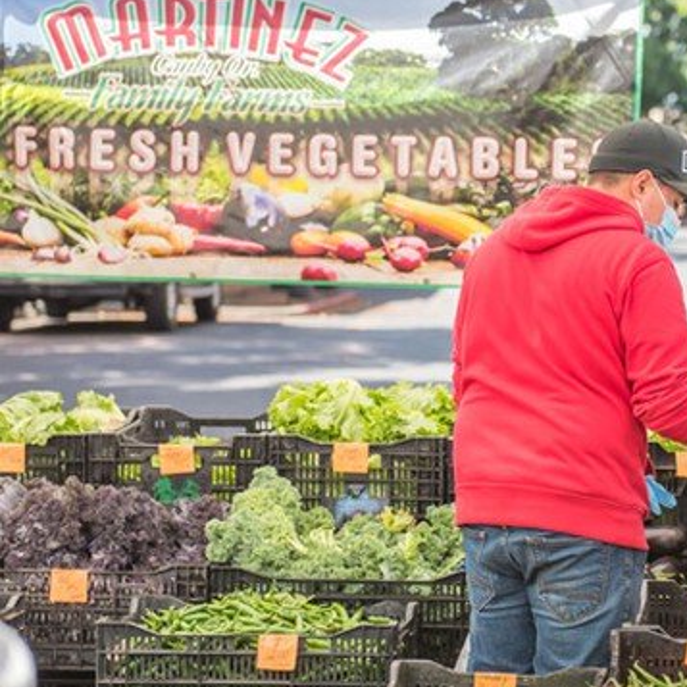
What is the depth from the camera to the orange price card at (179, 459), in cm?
860.2
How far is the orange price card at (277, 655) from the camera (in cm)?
655.5
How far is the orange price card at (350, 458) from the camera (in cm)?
850.8
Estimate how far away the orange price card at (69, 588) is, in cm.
735.5
